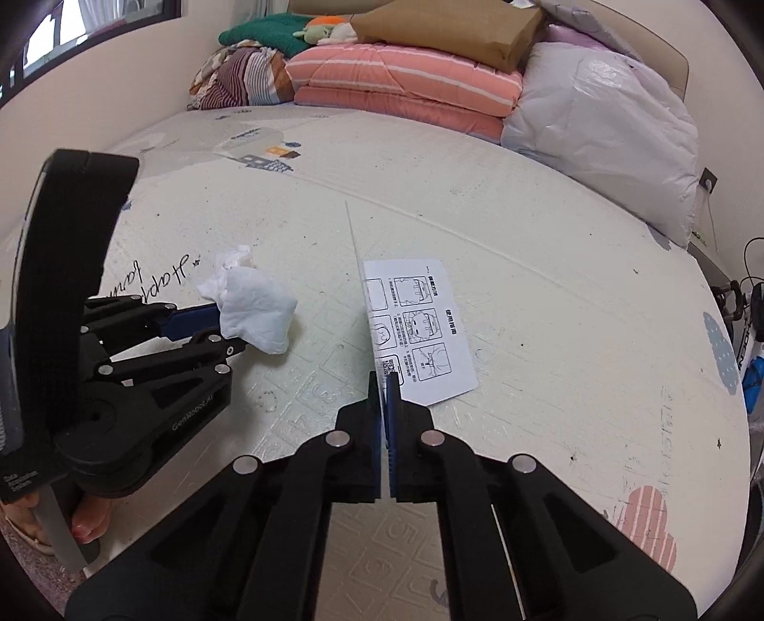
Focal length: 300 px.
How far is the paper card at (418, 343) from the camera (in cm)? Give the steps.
Physical span: about 8.5 cm
Edges: (397, 260), (434, 403)
Span in the image = sqrt((434 - 397)^2 + (403 - 260)^2) = 148 px
Depth = focal length * physical span / span in the image = 300 * 8.5 / 148 = 17.2 cm
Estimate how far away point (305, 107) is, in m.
0.627
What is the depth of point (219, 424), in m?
0.145
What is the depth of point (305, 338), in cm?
18.8
